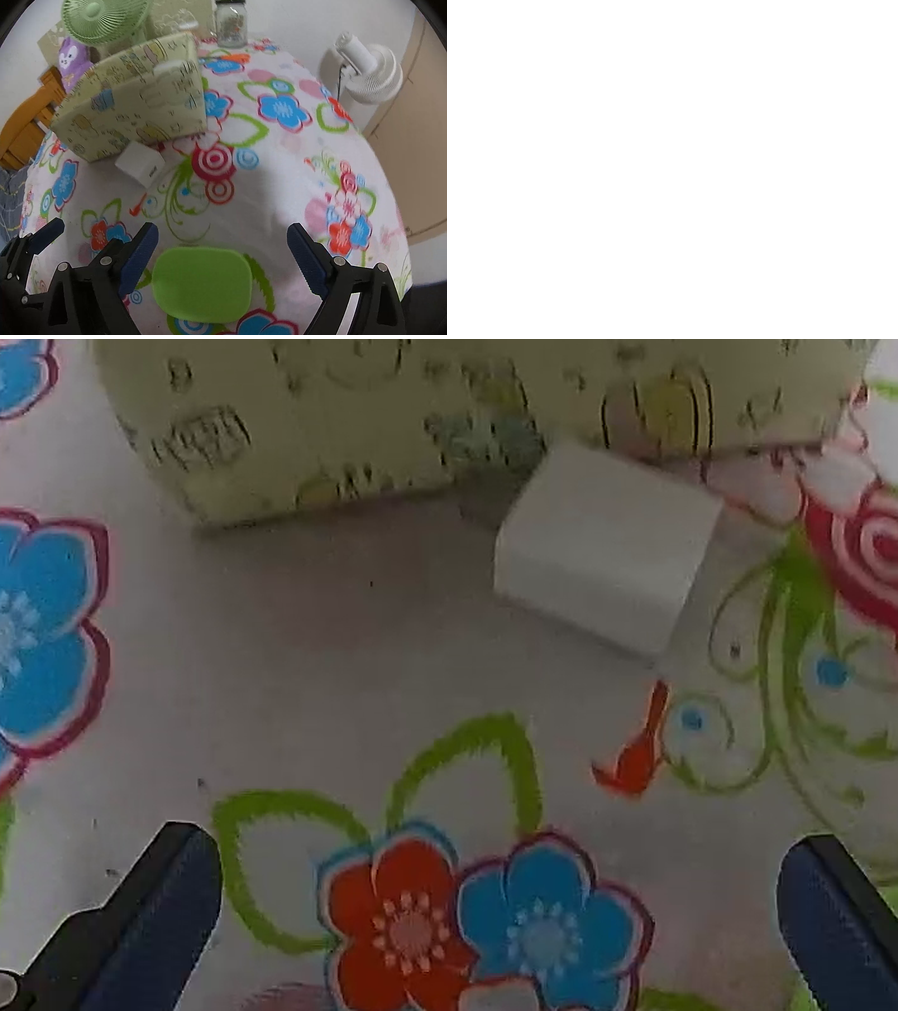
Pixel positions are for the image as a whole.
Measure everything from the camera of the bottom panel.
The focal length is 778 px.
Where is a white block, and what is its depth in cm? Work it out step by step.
Position in the image: (603, 546)
Edge pixels: (514, 504), (695, 582)
Size in the image = √((695 - 514)² + (582 - 504)²) = 197 px
Actual size ≈ 4.6 cm
Distance = focal length · actual size / size in the image = 778 · 4.6 / 197 = 18.2 cm
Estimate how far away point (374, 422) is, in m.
0.181
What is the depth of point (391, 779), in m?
0.172
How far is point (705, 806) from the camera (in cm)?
16.9
